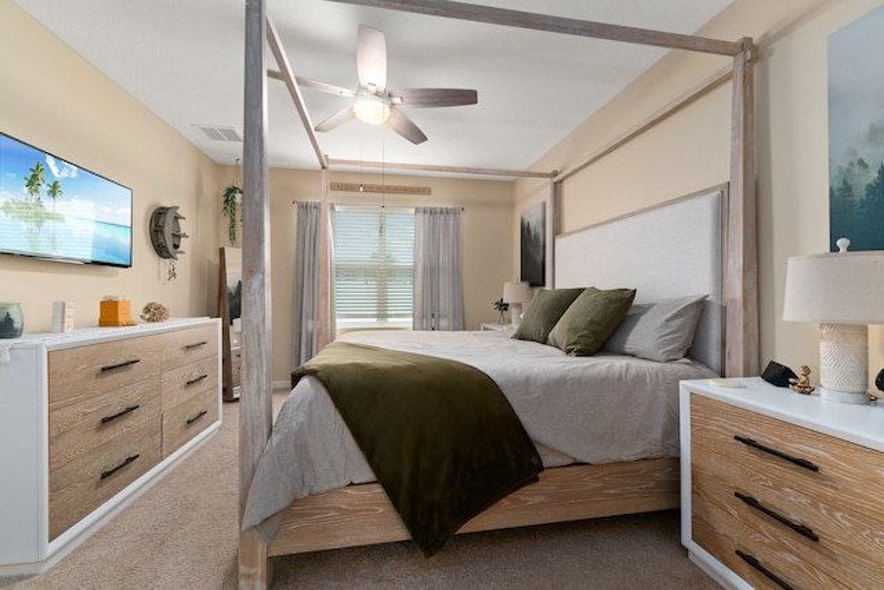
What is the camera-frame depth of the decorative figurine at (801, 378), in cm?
146.0
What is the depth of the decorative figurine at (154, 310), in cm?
278.3
